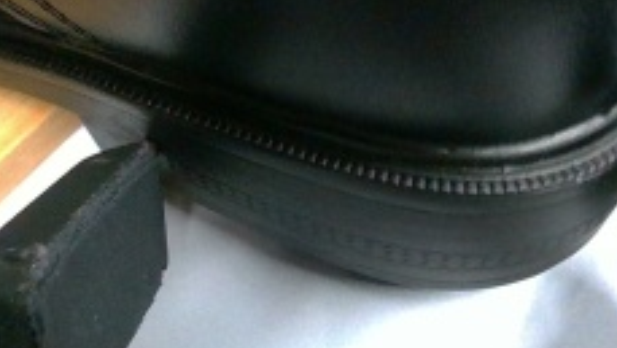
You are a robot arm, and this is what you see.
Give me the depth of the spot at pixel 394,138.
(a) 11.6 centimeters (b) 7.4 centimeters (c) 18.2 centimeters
b
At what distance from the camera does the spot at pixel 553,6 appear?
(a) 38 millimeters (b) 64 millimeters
b
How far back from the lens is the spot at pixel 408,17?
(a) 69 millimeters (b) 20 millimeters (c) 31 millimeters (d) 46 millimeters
a
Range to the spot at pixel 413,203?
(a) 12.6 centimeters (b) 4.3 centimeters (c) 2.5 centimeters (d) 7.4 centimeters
d
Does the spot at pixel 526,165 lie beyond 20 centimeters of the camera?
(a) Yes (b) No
b
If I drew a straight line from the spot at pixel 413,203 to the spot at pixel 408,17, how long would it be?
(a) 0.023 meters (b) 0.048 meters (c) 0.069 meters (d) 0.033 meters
a
